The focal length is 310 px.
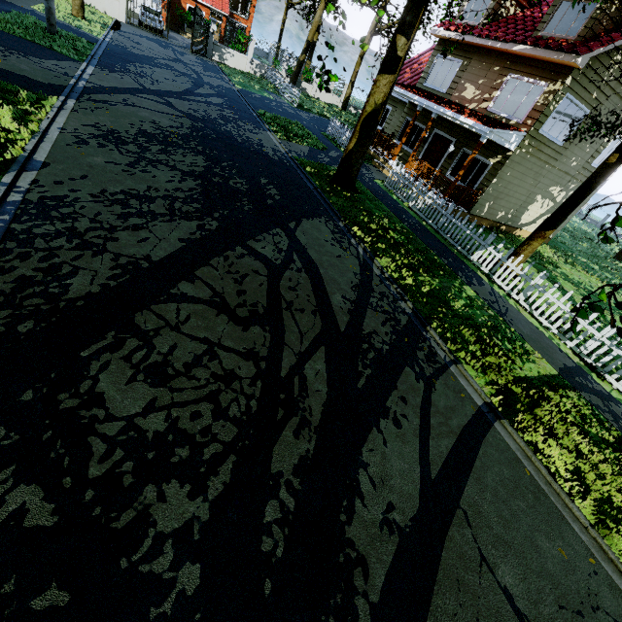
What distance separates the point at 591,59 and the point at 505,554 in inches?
630

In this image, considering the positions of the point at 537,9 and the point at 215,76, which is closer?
the point at 537,9

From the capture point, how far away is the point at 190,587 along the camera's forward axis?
229 centimetres

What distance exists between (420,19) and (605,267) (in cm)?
1966

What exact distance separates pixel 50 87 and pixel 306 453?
11.5m

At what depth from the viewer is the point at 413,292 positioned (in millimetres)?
7402

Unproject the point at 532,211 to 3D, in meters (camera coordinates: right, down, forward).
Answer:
(11.35, -5.11, 15.97)

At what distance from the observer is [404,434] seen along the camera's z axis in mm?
4105

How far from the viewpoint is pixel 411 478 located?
144 inches

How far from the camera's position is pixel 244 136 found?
39.7 feet

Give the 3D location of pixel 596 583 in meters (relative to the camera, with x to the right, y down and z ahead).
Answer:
(3.26, 3.12, 3.55)

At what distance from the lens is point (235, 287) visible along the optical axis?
5059mm

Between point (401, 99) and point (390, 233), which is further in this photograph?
point (401, 99)

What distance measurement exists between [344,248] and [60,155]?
243 inches

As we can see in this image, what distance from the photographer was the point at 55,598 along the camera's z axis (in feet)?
6.65

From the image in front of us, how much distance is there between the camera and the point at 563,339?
8133 millimetres

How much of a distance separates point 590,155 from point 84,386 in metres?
20.7

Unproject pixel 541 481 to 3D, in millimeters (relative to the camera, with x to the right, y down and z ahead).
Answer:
(3293, 2434, 4438)

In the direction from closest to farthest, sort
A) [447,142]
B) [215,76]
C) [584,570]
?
[584,570], [447,142], [215,76]

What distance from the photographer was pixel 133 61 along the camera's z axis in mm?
14602

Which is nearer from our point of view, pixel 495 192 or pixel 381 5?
pixel 495 192

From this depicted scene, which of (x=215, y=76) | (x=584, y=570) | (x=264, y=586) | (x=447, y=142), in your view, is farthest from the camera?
(x=215, y=76)

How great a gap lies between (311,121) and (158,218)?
18205 millimetres
